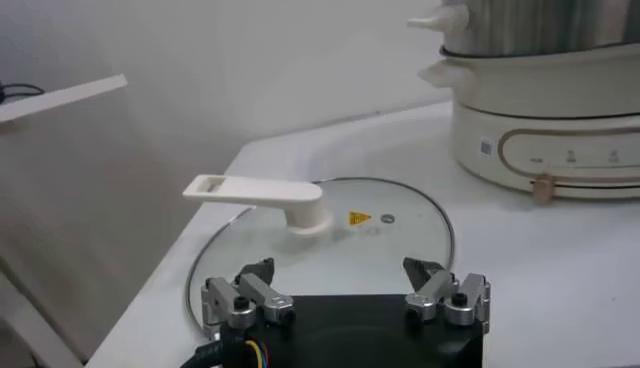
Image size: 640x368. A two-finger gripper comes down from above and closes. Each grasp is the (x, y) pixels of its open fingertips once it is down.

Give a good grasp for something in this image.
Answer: [[384, 212], [390, 244]]

